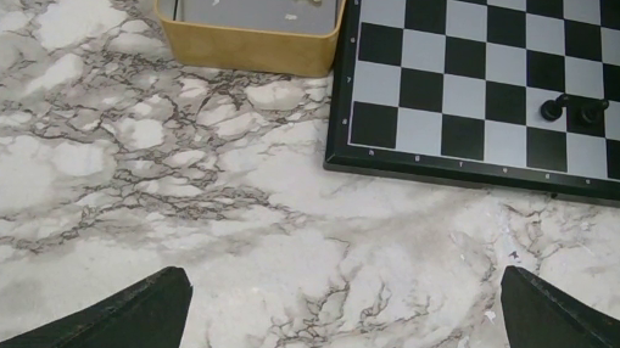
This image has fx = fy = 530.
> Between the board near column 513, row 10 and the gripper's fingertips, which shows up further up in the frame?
The board near column 513, row 10.
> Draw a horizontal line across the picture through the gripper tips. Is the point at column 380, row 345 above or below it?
Below.
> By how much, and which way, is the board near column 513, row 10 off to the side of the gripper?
Right: 12.1 centimeters.
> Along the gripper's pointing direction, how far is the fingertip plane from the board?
About 29.6 centimeters.
